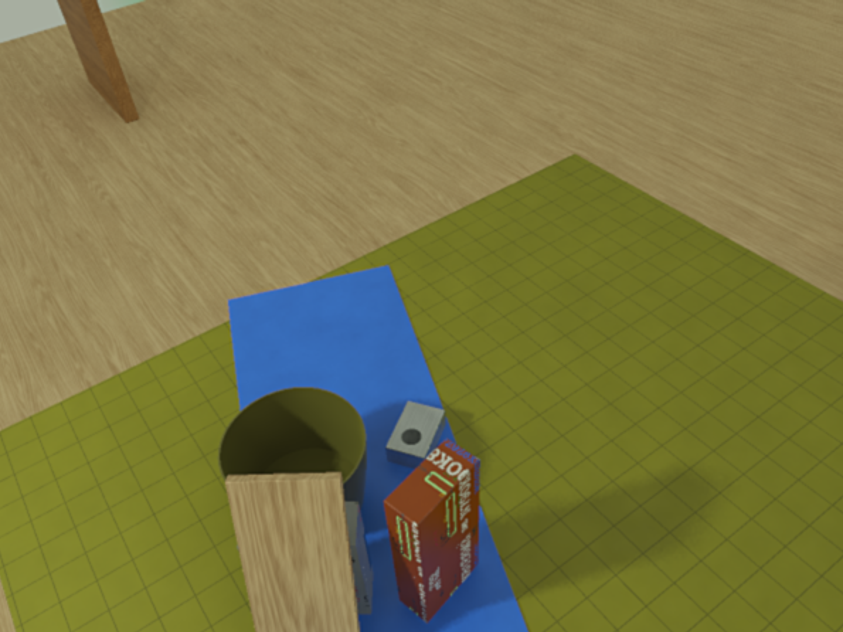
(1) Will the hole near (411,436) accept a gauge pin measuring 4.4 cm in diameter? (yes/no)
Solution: No
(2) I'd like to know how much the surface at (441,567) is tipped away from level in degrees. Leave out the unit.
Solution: 90
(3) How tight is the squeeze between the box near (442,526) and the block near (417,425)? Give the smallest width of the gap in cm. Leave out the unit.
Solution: 8.9
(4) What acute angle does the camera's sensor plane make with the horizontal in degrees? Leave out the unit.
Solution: 47
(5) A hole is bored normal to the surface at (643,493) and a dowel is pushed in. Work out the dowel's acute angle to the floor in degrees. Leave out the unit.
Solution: 90
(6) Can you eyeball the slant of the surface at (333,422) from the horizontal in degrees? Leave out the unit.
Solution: 83
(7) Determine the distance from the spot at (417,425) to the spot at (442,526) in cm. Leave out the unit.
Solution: 22.1
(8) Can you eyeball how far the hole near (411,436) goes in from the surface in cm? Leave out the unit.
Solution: 2.2
